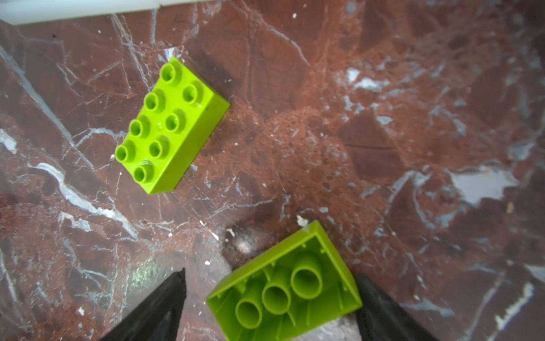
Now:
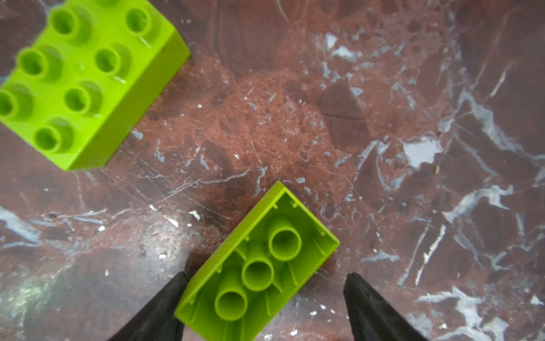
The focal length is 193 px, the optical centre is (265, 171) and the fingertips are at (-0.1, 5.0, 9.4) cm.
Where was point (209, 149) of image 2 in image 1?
[242, 178]
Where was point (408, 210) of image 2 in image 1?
[464, 255]
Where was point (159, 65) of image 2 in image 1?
[205, 119]
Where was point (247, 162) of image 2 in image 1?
[273, 190]
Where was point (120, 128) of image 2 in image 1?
[182, 164]
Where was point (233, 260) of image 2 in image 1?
[259, 275]
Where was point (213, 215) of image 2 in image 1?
[245, 234]
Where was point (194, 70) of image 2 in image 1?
[233, 116]
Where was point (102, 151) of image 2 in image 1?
[170, 180]
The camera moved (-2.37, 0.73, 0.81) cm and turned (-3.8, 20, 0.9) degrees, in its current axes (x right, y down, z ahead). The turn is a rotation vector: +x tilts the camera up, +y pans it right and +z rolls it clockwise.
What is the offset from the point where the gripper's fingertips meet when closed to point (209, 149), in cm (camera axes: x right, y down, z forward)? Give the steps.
Same point in image 1: (242, 178)
Lens distortion: small
Corrected for the turn = (242, 178) rotated by (3.8, -20, -0.9) degrees = (168, 166)
Disparity in x = 168 - 209 = -41 px
Pixels from centre = 168 - 265 = -97 px
Depth = (focal length × move right - pixels from centre × move ahead) / disparity = (193 × (-2.37) - (-97) × 0.81) / (-41) = (-457.41 - (-78.57)) / (-41) = -378.84 / (-41) = 9.2 cm
Right of the camera = (x - centre x) × depth / focal length = (209 - 265) × 9.2 / 193 = -2.7 cm
Down from the camera = (y - centre y) × depth / focal length = (149 - 171) × 9.2 / 193 = -1.0 cm
Offset = (right, down, depth) - fingertips = (-2.7, -1.0, 9.2) - (-0.1, 5.0, 9.4) = (-2.6, -6.0, -0.2) cm
Is that point where the fingertips would close? no
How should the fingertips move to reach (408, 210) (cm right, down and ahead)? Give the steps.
Same point in image 1: (464, 255)
Lens distortion: small
Corrected for the turn = (464, 255) rotated by (3.8, -20, -0.9) degrees = (357, 221)
Disparity in x = 357 - 408 = -51 px
Pixels from centre = 357 - 265 = 92 px
Depth = (focal length × move right - pixels from centre × move ahead) / disparity = (193 × (-2.37) - 92 × 0.81) / (-51) = (-457.41 - 74.52) / (-51) = -531.93 / (-51) = 10.4 cm
Right of the camera = (x - centre x) × depth / focal length = (408 - 265) × 10.4 / 193 = 7.7 cm
Down from the camera = (y - centre y) × depth / focal length = (210 - 171) × 10.4 / 193 = 2.1 cm
Offset = (right, down, depth) - fingertips = (7.7, 2.1, 10.4) - (-0.1, 5.0, 9.4) = (7.8, -2.9, 1.0) cm
Is that point where the fingertips would close? no
